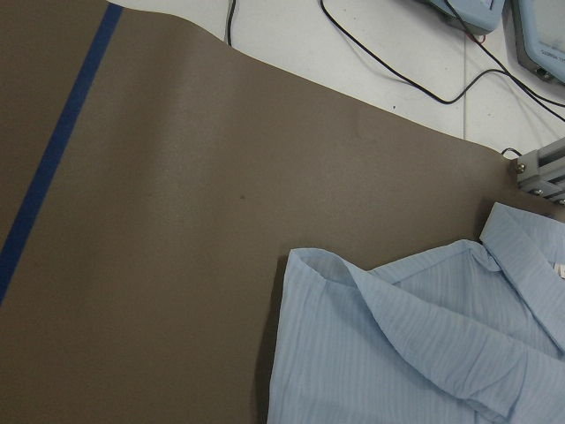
direct distance the surface at (474, 96)–the surface at (382, 357): 16.8 in
the surface at (101, 177) camera range: 10.1 in
farther one between the surface at (160, 385) and the surface at (207, 57): the surface at (207, 57)
the surface at (98, 188) z distance from camera: 10.0 in
which farther the surface at (474, 96) or the surface at (382, 357): the surface at (474, 96)
the surface at (319, 381) distance from lens: 10.4 in
true distance the surface at (319, 381) to the surface at (207, 57): 9.5 in
